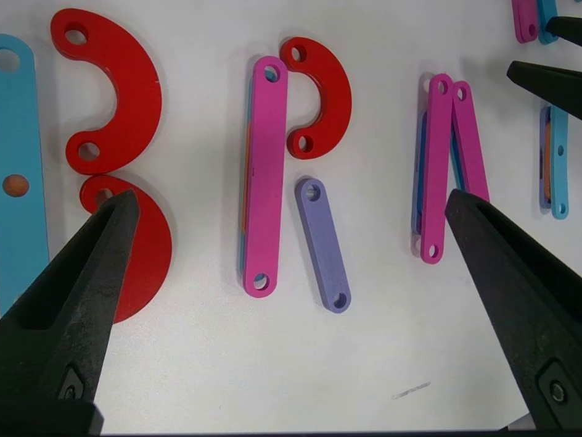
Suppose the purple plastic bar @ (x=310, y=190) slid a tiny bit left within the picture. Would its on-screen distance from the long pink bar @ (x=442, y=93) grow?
yes
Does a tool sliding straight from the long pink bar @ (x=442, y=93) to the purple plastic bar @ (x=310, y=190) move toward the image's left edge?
yes
